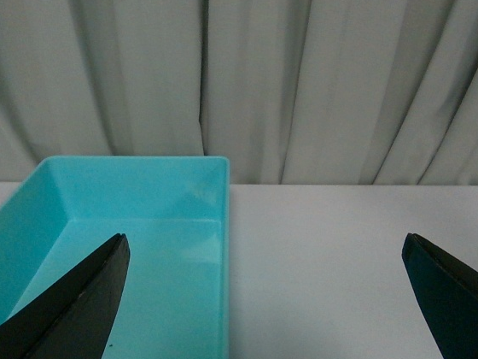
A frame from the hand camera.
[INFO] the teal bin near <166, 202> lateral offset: Left: 10 cm.
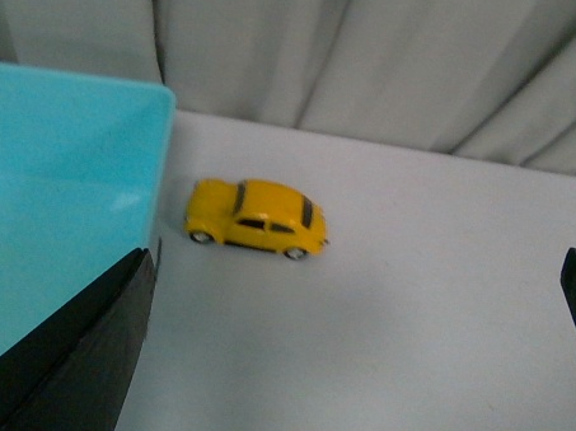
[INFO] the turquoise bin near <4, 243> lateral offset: Left: 21 cm.
